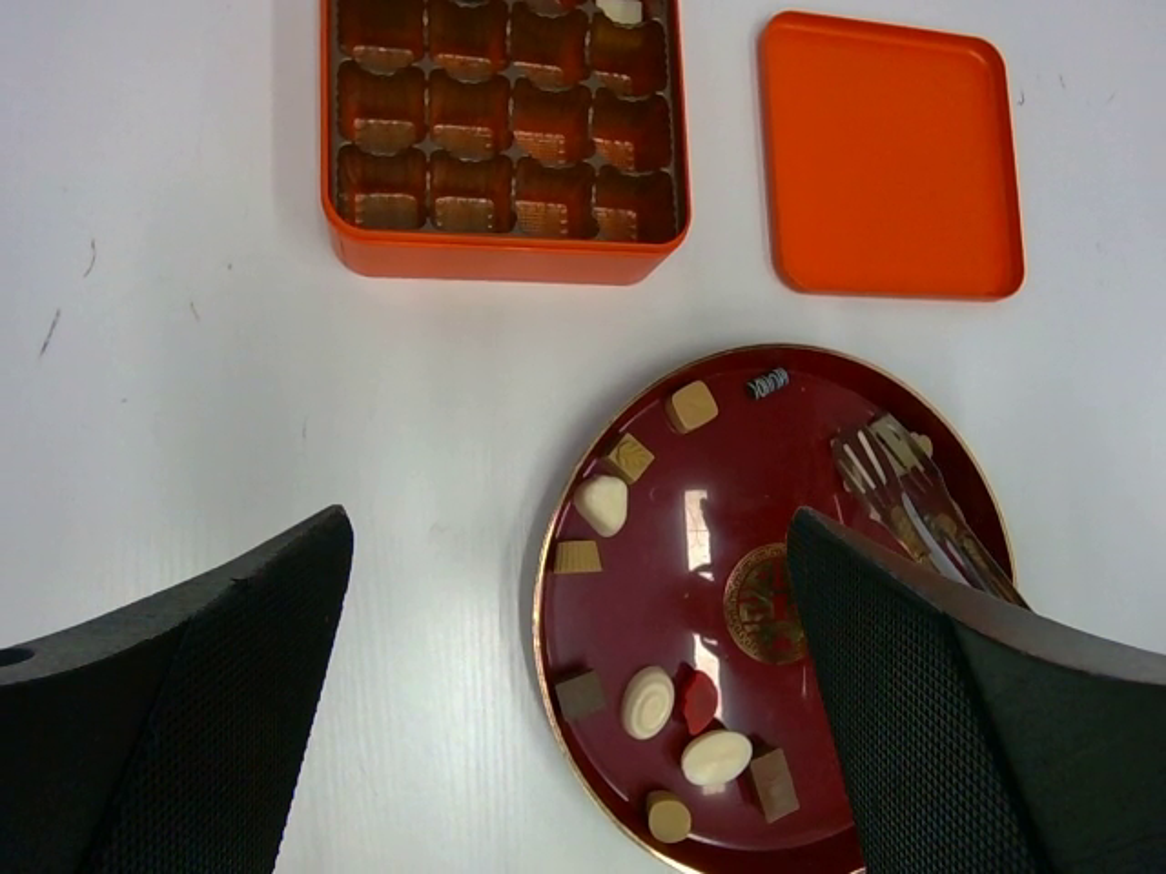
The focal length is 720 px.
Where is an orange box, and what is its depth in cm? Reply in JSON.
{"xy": [503, 144], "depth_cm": 39.8}
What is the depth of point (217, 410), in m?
0.359
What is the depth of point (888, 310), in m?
0.463
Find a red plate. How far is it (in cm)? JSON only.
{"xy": [718, 496], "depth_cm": 41.7}
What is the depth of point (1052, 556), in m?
0.476
